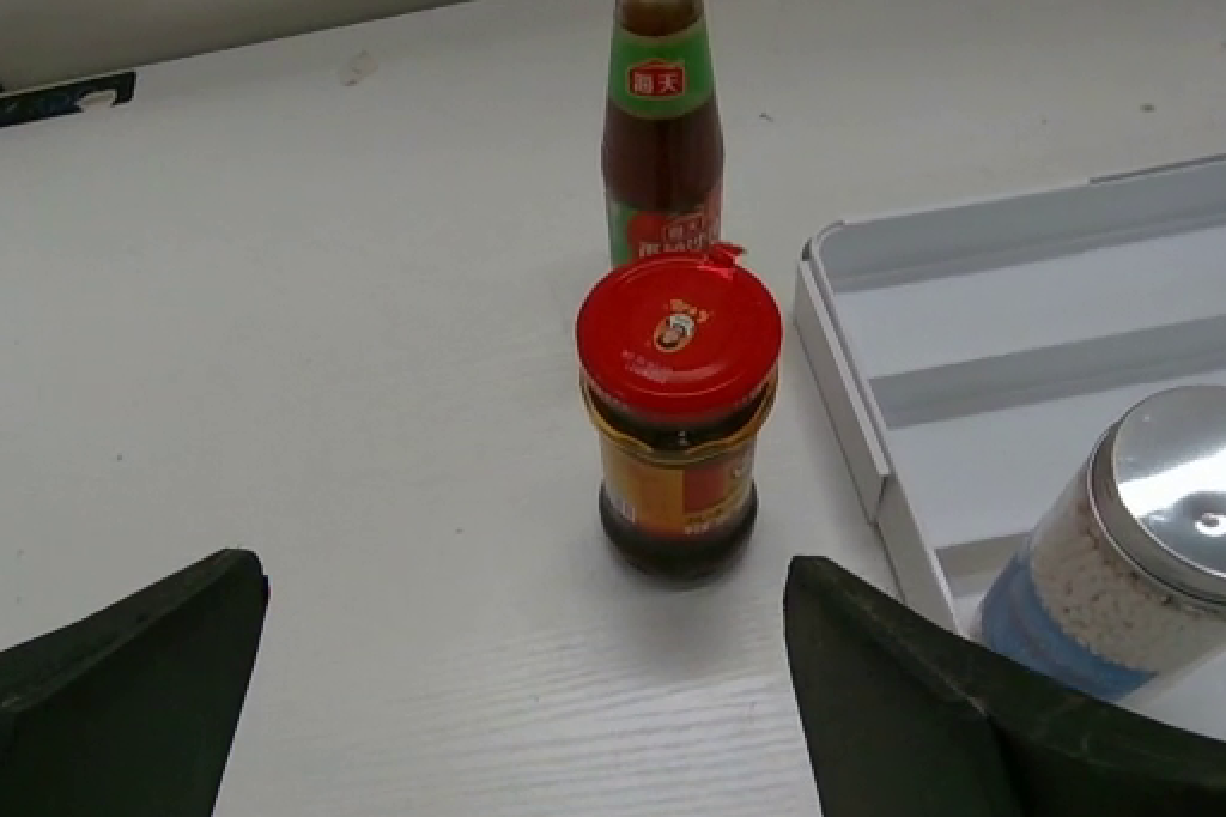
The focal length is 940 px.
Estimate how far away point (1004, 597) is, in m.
0.307
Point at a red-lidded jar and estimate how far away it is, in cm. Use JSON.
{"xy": [678, 329], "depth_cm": 29.8}
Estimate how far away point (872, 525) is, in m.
0.402
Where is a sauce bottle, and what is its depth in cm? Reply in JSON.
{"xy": [662, 142], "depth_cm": 37.4}
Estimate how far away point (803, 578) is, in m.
0.139
